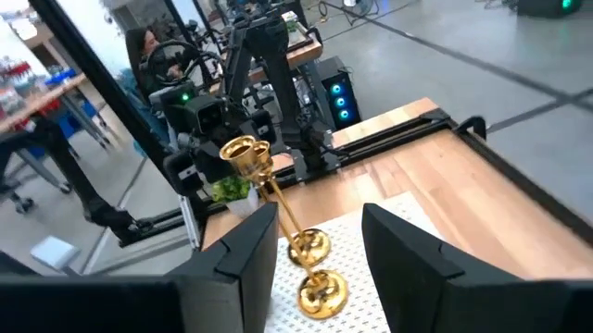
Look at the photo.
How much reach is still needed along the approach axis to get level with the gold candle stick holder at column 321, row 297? ~19.7 cm
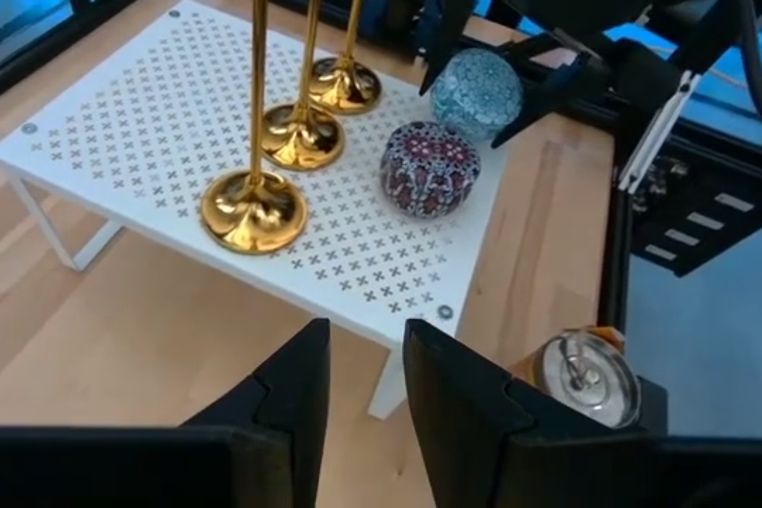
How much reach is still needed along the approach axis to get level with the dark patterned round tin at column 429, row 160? ~19.3 cm
